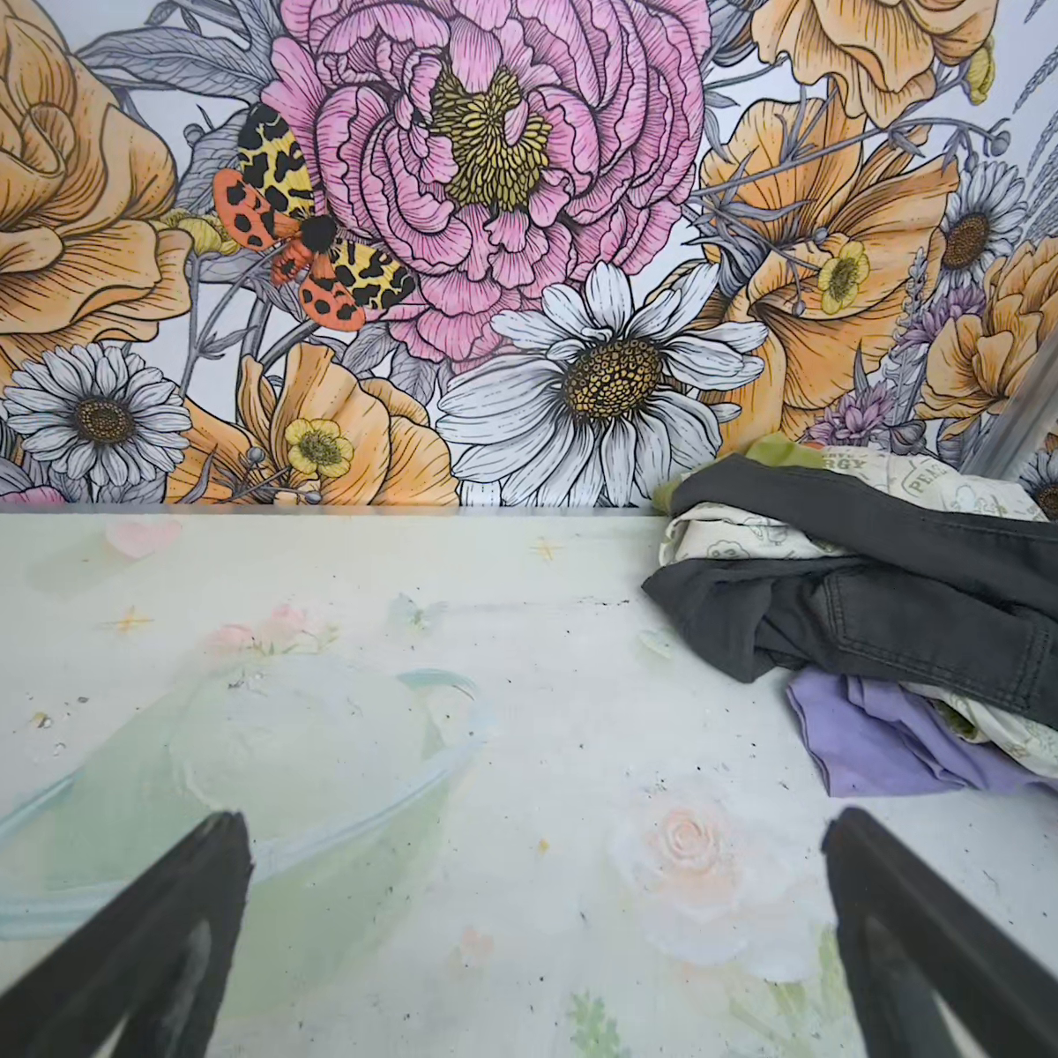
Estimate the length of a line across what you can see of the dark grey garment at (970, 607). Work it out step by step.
Real size: about 13.4 cm
Edges: (955, 690), (987, 517)
Size in the image = sqrt((987 - 955)^2 + (690 - 517)^2) = 176 px
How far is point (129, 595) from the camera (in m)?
0.42
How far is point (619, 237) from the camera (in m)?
0.53
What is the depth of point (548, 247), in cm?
51.3
